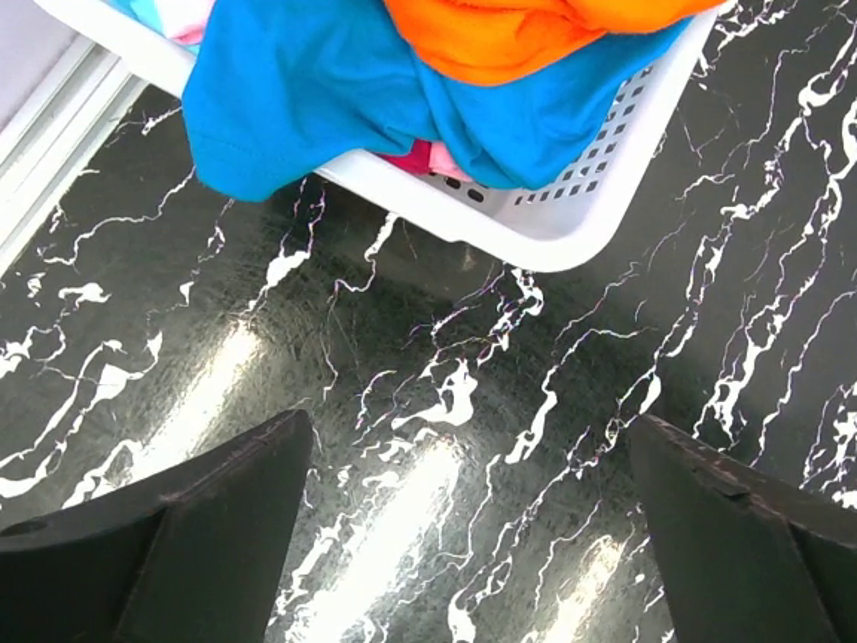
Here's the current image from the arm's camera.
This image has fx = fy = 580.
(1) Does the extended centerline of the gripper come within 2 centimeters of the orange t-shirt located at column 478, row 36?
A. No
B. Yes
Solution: A
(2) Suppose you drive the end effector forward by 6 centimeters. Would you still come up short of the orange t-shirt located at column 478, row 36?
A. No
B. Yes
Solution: B
